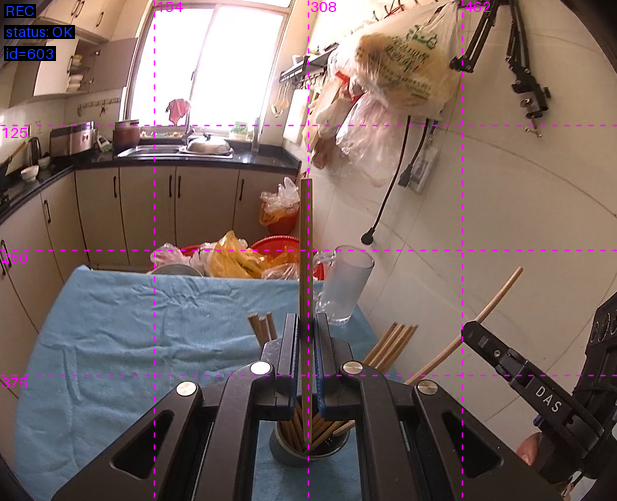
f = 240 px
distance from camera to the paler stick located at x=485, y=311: 0.150 m
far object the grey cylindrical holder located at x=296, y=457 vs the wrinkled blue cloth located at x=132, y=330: the wrinkled blue cloth
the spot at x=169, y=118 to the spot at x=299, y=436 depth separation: 1.020 m
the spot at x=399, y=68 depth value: 0.345 m
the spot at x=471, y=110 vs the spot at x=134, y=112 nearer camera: the spot at x=471, y=110
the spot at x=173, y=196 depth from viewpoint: 1.206 m
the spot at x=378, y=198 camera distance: 0.679 m
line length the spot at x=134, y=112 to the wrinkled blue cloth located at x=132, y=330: 1.889 m
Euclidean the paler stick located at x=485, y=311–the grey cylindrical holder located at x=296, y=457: 0.235 m
